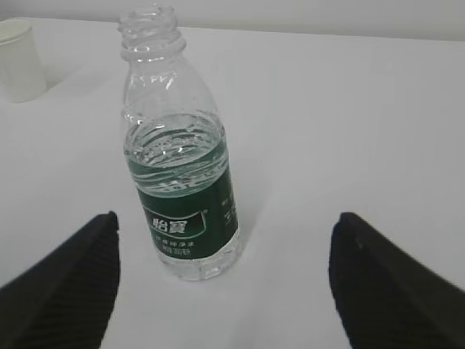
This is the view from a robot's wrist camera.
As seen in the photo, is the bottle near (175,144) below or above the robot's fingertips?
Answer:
above
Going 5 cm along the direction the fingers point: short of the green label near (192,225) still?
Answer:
yes
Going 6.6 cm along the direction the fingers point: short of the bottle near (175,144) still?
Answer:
yes
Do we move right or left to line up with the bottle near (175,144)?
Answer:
left
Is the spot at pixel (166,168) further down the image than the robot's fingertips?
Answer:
no
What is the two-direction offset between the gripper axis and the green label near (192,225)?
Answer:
1.6 cm to the left, 7.3 cm down
